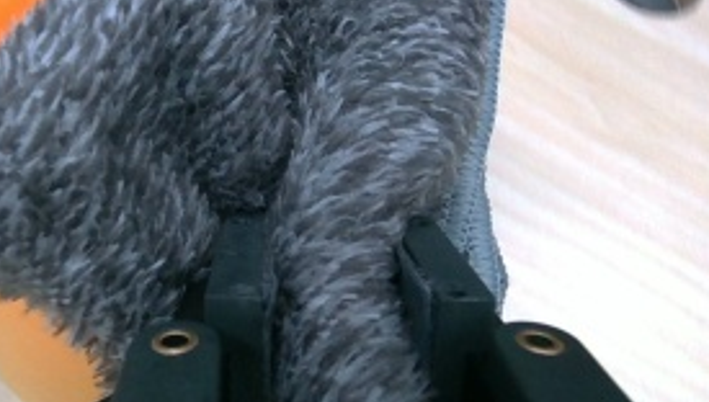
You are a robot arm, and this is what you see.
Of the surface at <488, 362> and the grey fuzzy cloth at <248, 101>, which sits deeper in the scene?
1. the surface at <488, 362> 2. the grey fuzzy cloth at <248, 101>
2
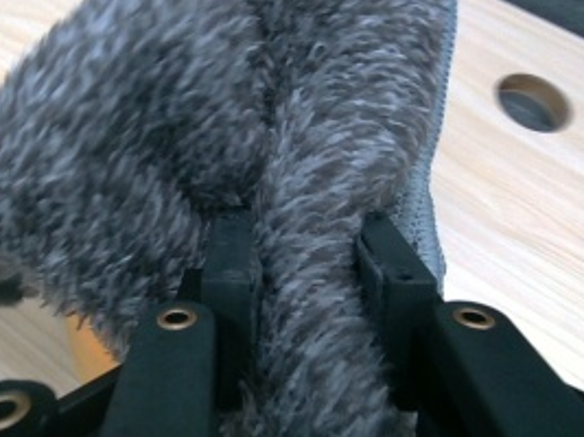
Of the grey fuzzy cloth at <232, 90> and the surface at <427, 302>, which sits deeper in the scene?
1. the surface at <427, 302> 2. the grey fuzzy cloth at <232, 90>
2
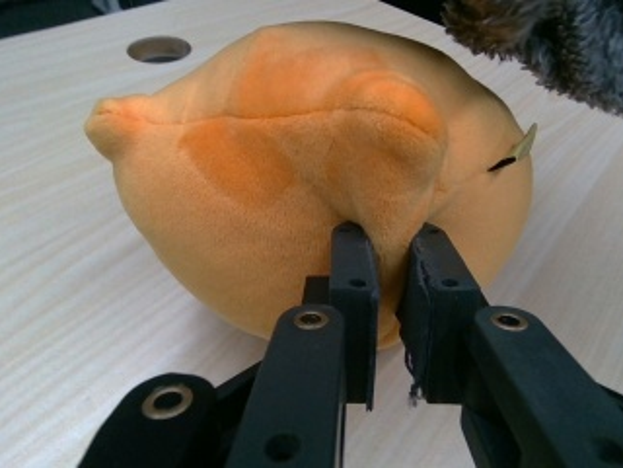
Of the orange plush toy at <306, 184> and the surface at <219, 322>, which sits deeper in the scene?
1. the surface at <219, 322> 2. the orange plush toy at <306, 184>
1
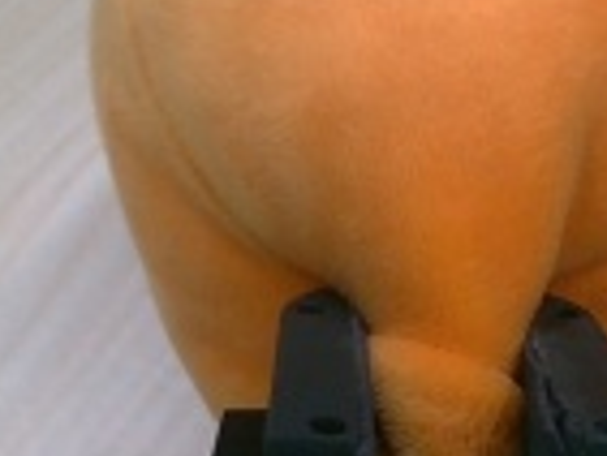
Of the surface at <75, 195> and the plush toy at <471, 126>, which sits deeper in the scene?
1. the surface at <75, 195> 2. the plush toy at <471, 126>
1
